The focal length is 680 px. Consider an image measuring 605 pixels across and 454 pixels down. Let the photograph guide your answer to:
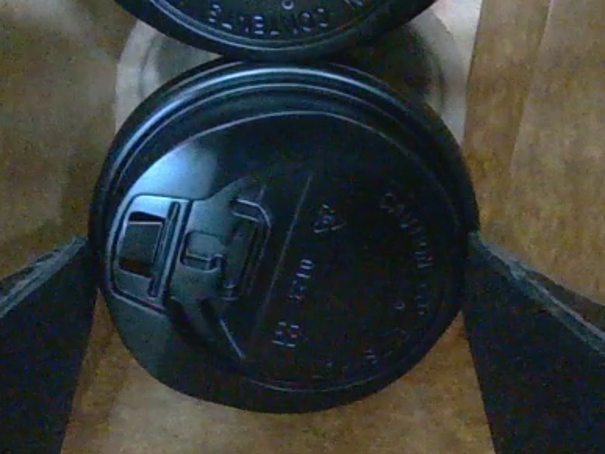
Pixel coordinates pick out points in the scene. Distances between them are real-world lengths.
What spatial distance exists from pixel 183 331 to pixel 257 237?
1.04 inches

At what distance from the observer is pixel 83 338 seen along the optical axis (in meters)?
0.140

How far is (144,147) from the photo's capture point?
13.9 cm

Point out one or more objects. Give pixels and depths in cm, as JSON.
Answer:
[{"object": "black-lidded coffee cup", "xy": [288, 248], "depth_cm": 14.4}]

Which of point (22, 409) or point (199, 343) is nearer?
point (22, 409)

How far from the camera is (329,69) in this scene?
138mm

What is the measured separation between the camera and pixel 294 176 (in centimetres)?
13.9

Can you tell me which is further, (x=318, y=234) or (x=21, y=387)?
(x=318, y=234)

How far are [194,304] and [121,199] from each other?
0.090 ft

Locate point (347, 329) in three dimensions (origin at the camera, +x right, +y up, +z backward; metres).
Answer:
(0.010, -0.022, -0.149)

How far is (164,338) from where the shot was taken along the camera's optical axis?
0.148 meters

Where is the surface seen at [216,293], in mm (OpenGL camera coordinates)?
(-19, -14, -147)

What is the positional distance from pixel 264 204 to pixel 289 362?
0.120ft

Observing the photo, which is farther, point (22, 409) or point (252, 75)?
point (252, 75)

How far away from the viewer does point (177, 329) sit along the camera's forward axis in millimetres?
147

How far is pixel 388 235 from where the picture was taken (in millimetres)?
143

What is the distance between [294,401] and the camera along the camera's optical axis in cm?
15.6

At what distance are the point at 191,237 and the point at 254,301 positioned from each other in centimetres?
2.0
